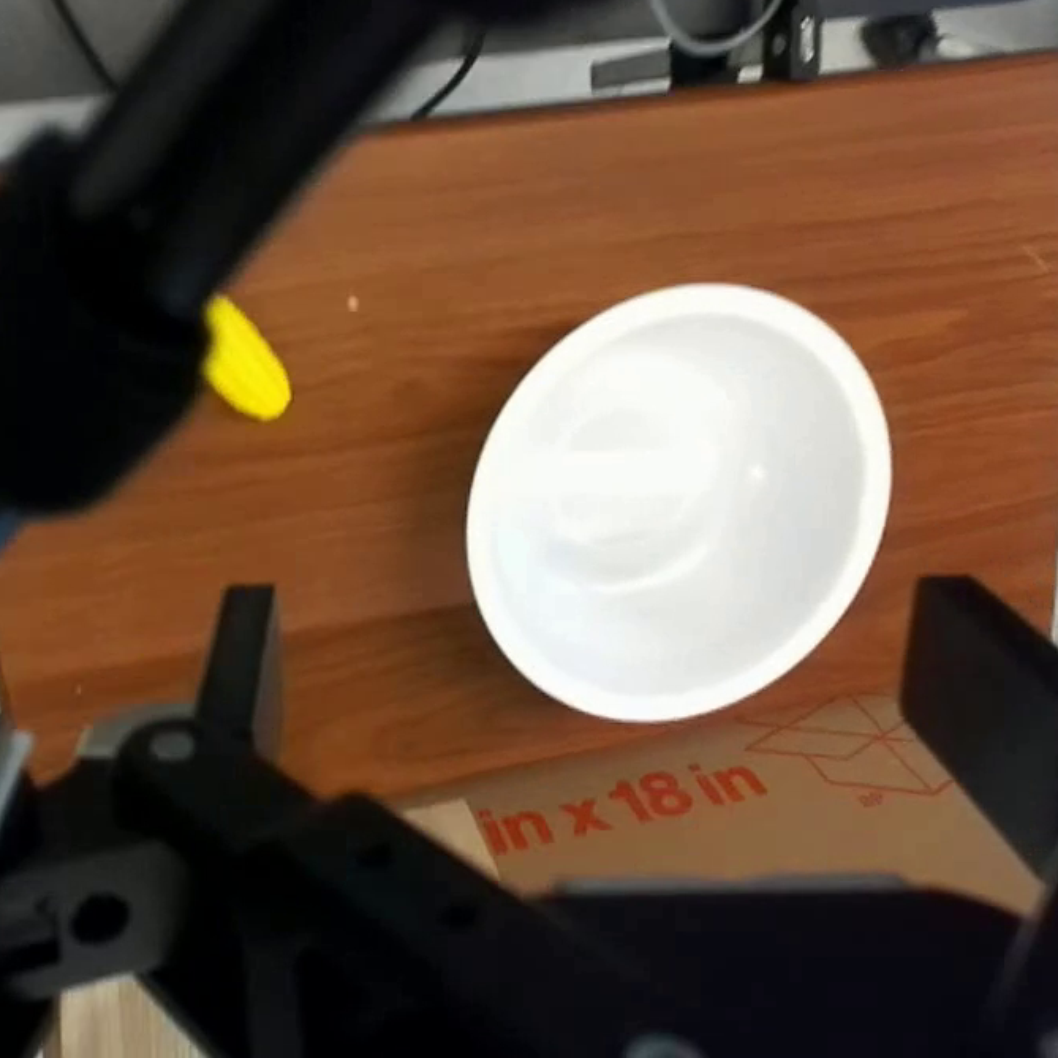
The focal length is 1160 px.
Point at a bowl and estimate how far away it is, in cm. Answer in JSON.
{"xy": [682, 470], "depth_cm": 58.2}
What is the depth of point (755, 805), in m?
0.588
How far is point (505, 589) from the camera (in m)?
0.527
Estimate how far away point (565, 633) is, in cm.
56.1
